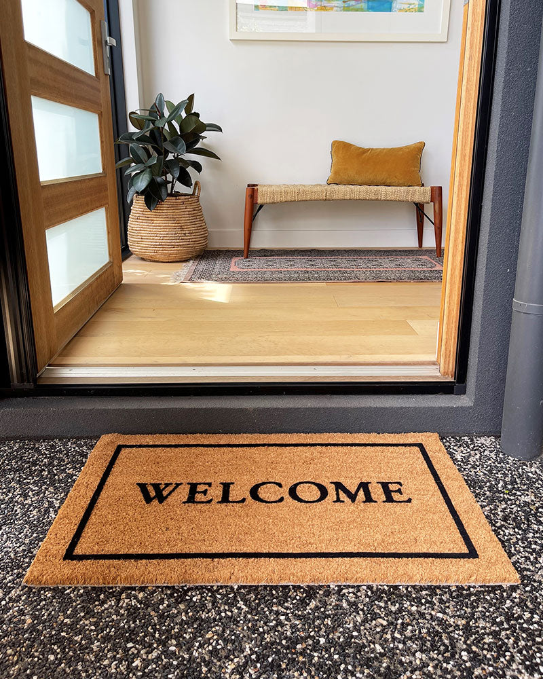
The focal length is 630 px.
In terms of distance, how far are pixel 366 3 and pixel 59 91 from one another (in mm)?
2407

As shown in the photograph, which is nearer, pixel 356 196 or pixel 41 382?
pixel 41 382

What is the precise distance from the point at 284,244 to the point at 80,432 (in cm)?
270

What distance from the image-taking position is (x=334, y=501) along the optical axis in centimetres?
136

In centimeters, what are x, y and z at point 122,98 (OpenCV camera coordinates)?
(-89, -143, 374)

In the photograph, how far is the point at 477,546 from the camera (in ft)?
3.99

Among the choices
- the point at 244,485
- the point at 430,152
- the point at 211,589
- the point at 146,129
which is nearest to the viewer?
the point at 211,589

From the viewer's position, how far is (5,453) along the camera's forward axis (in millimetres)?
1593

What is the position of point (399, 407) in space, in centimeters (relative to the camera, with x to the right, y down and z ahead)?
(34, 18, 165)

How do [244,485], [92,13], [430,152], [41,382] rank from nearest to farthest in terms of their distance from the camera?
[244,485] < [41,382] < [92,13] < [430,152]

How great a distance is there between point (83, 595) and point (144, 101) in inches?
133

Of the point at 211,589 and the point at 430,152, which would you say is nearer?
the point at 211,589

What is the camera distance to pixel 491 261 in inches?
62.0

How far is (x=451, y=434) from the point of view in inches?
66.2

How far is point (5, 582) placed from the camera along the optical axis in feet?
3.72

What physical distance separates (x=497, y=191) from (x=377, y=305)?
1.15m

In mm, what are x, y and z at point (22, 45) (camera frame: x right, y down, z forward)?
(-674, -795, 1696)

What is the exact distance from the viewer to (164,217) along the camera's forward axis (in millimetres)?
3486

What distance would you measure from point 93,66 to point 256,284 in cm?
119

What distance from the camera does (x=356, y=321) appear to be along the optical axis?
240cm

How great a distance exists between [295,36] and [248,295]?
1.88m

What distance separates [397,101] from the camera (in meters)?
3.93
